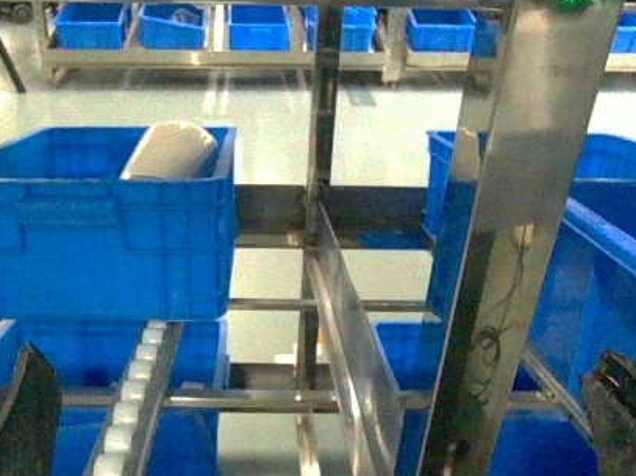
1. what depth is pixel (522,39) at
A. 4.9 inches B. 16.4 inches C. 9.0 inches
C. 9.0 inches
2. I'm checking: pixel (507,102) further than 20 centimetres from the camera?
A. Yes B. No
A. Yes
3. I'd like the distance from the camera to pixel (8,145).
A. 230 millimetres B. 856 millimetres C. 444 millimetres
B. 856 millimetres
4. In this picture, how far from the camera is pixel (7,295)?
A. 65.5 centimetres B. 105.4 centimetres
A. 65.5 centimetres
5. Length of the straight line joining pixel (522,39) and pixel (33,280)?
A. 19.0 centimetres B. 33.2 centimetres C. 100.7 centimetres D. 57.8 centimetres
D. 57.8 centimetres
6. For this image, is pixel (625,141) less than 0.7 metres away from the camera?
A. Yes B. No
B. No
